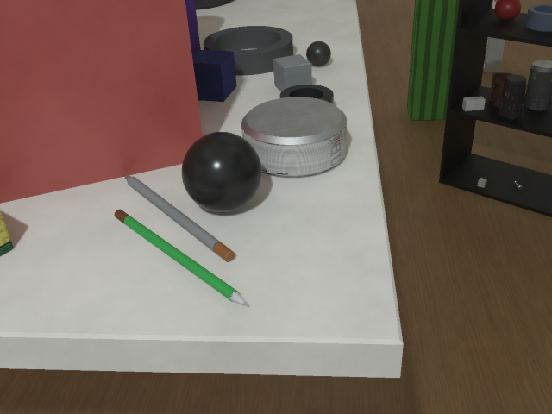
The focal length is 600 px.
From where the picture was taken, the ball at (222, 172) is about 39.8 cm away.
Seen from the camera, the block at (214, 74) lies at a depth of 58.8 cm.
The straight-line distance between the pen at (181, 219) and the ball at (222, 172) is 4.7 cm.
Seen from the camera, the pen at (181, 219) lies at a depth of 41.7 cm.
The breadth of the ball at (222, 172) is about 5.5 cm.
